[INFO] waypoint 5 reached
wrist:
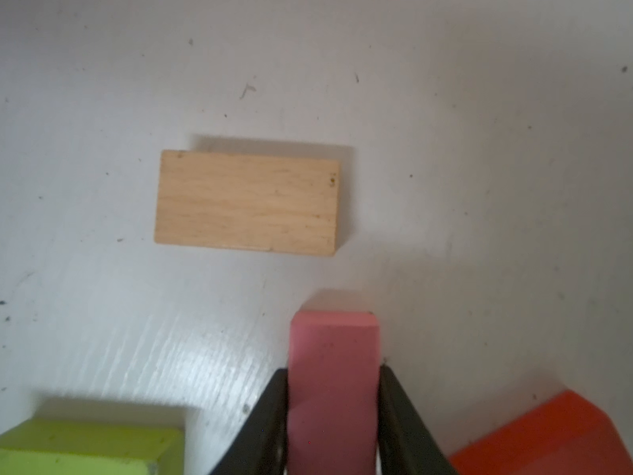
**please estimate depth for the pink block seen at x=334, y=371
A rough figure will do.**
Approx. 84 mm.

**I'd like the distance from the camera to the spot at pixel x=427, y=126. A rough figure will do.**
Approx. 100 mm.

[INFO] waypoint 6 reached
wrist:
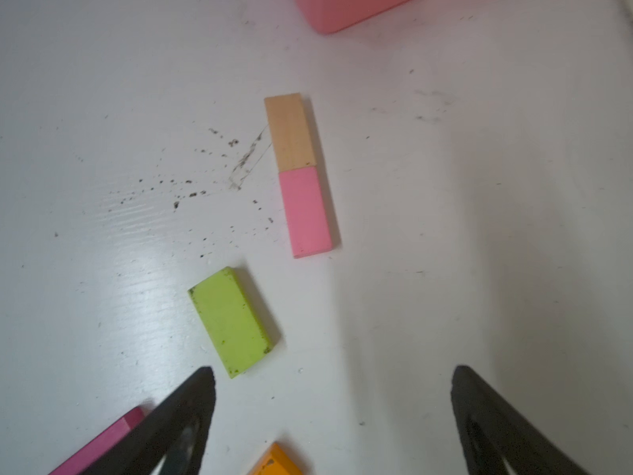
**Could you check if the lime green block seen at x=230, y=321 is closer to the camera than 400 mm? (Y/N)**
Y.

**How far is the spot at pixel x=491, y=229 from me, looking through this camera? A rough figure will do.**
Approx. 219 mm.

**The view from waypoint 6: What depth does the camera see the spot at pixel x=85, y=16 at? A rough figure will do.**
Approx. 229 mm.

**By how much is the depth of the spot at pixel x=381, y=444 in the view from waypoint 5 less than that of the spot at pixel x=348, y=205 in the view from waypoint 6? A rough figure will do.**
125 mm.

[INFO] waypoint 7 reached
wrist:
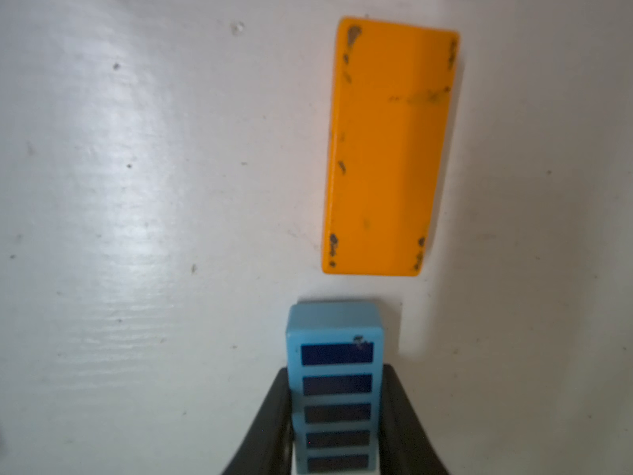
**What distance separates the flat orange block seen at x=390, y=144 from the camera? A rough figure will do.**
Approx. 67 mm.

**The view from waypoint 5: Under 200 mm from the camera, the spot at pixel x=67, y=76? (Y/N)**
Y.

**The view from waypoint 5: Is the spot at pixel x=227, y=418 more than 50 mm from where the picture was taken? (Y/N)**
Y.

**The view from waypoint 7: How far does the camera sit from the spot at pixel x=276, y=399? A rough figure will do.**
Approx. 80 mm.

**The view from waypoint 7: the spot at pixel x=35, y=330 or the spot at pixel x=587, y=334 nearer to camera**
The spot at pixel x=35, y=330.

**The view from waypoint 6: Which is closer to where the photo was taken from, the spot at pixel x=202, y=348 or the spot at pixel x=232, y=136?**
The spot at pixel x=202, y=348.

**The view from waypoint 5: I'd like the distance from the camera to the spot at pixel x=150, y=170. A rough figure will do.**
Approx. 103 mm.

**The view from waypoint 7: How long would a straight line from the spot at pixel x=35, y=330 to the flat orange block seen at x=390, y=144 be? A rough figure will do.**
Approx. 120 mm.

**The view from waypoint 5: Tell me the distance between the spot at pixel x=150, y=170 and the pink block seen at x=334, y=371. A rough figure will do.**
Approx. 94 mm.

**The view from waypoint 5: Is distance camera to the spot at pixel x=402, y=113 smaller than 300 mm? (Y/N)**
Y.

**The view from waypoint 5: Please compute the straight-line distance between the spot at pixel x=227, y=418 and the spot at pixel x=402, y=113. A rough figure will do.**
Approx. 128 mm.

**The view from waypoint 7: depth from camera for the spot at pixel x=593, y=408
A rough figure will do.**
Approx. 126 mm.

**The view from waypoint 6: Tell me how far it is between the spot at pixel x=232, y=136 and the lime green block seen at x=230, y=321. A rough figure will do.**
Approx. 133 mm.

